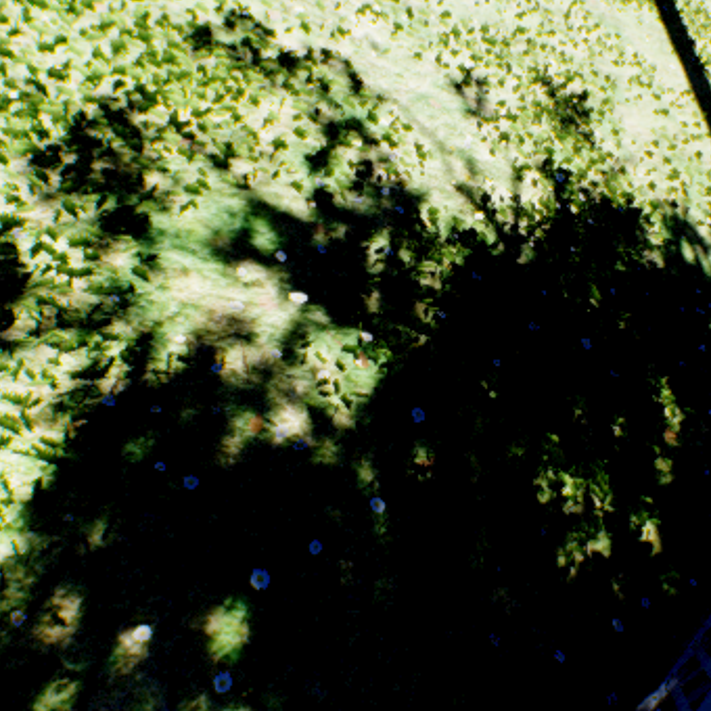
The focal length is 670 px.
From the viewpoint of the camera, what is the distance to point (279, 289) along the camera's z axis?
4.24 metres

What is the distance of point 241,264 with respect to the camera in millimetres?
4254

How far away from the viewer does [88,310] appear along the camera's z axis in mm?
3760

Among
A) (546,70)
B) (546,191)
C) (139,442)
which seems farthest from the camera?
(546,70)

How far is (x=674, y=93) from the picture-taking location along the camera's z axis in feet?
27.6

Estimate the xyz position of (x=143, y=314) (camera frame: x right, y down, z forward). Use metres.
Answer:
(-1.10, -0.24, 3.85)

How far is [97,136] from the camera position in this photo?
4.32 meters

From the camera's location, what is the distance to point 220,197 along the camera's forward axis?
450 centimetres

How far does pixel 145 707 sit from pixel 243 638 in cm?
42

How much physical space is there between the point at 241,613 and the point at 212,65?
3941 mm

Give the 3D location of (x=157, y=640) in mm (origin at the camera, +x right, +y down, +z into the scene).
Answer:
(-772, 1153, 3037)

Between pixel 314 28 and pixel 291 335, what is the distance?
11.3ft

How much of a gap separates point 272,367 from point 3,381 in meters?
1.24

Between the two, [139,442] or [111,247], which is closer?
[139,442]

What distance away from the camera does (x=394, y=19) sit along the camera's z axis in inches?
262

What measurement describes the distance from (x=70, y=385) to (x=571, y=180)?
458 cm

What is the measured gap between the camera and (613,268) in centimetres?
563

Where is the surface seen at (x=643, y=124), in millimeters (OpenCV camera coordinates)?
(3506, -2839, 7523)

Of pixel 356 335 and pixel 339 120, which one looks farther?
pixel 339 120

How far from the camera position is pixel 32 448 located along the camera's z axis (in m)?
3.30

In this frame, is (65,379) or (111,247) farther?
(111,247)

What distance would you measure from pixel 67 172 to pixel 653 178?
18.6ft

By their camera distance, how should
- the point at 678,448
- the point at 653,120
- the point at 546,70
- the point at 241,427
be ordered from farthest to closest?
the point at 653,120 > the point at 546,70 > the point at 678,448 > the point at 241,427
